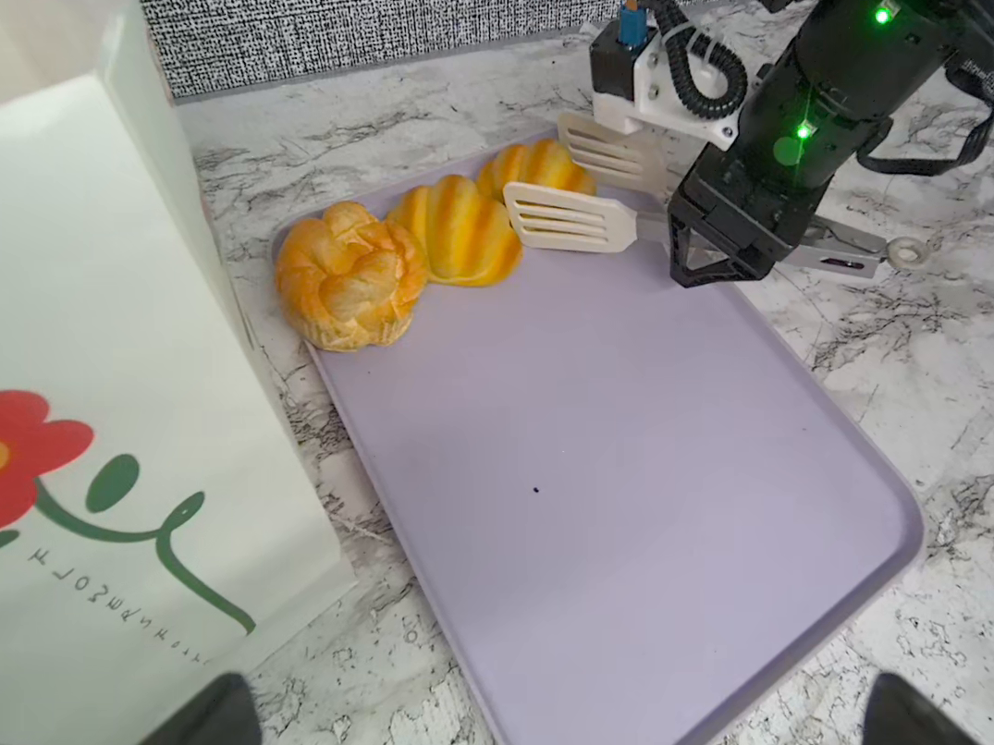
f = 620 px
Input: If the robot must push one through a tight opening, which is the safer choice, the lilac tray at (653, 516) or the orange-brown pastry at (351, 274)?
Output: the orange-brown pastry
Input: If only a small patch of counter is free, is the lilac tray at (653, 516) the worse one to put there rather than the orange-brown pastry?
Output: yes
